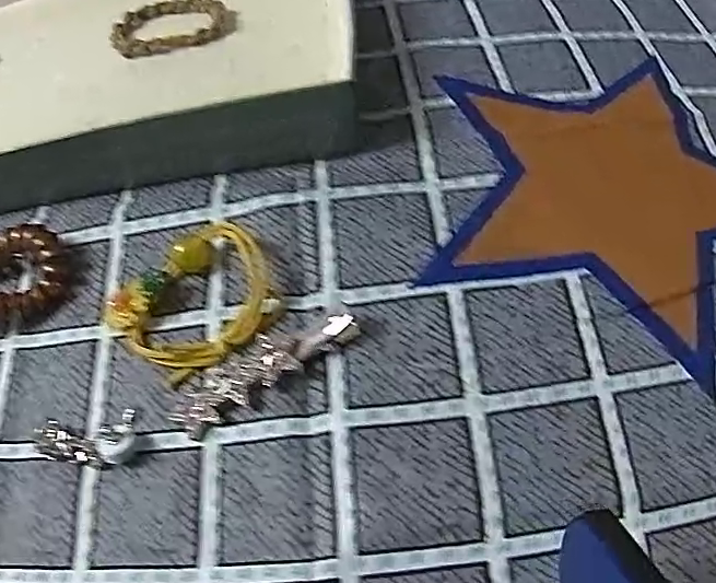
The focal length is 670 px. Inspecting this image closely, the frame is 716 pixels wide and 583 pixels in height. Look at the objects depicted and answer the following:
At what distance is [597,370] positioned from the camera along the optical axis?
19.3cm

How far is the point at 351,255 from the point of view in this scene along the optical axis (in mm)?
225

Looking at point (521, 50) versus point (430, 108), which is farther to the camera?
point (521, 50)

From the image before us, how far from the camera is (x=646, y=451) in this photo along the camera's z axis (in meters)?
0.177

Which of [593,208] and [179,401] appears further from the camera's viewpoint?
[593,208]

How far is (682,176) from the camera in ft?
0.765

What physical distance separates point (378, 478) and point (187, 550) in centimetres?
5.7

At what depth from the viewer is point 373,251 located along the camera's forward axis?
225 millimetres

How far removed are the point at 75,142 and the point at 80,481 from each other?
0.406 ft

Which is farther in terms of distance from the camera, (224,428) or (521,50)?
(521,50)

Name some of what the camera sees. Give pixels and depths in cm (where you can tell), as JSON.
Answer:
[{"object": "table", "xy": [513, 566], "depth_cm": 16.4}, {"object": "brown bead bracelet", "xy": [2, 268]}, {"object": "gold bracelet", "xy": [174, 26]}, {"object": "shallow grey tray", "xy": [75, 191], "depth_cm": 25.4}, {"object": "yellow cord bracelet", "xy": [201, 296]}]

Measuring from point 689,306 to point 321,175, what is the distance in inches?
5.44

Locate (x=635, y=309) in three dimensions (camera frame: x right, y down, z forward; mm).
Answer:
(89, 5, 203)

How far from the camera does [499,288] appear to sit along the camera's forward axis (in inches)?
8.38

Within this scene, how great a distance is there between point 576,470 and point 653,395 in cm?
3.5

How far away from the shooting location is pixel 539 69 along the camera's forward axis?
0.274 metres

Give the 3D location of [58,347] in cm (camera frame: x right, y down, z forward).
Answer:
(-10.4, 1.9, 21.8)

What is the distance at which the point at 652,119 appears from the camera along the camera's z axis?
0.252 meters
